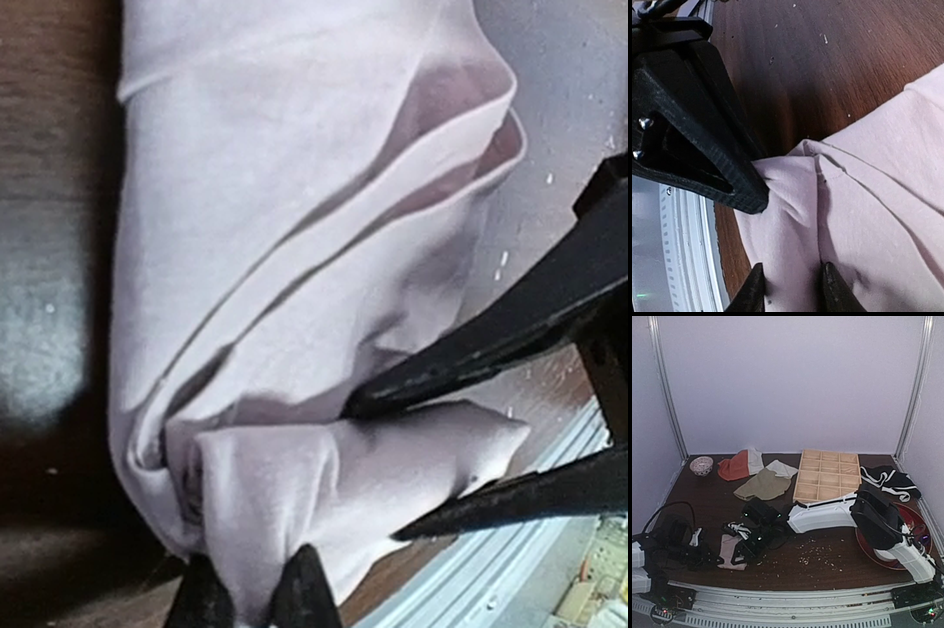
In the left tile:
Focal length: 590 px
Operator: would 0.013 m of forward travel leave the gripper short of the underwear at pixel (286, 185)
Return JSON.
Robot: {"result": true}
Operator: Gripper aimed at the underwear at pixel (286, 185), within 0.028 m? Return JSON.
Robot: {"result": false}
